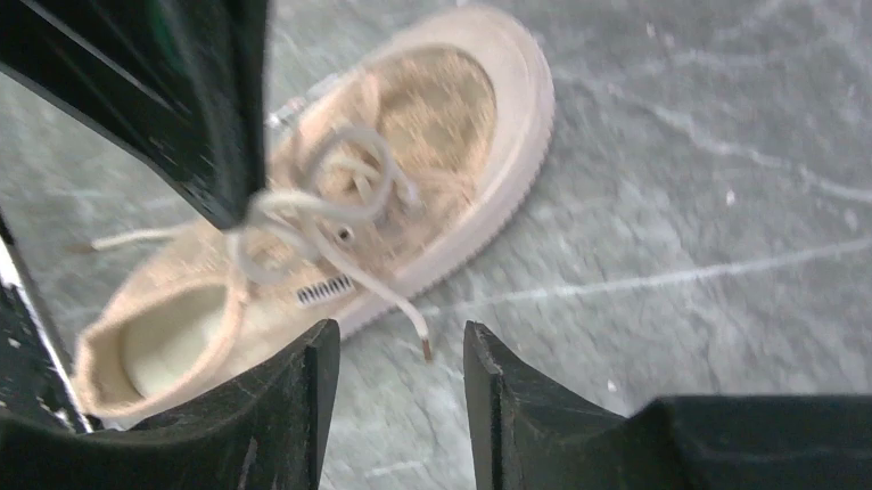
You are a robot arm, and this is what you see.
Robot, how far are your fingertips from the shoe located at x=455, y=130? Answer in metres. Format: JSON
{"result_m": 0.109}
